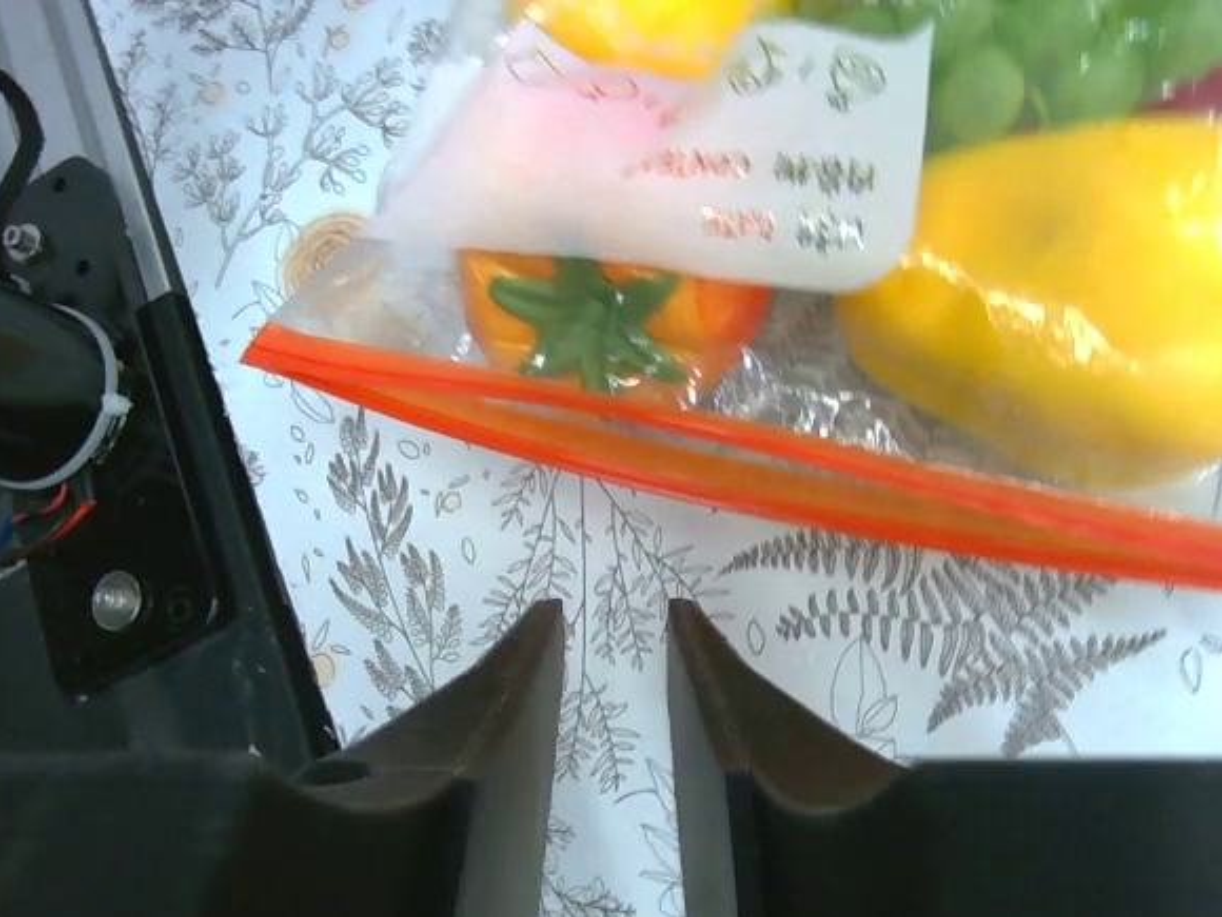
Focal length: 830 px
Operator: Width across the green fruit at [982, 89], please.
Robot: 20 mm
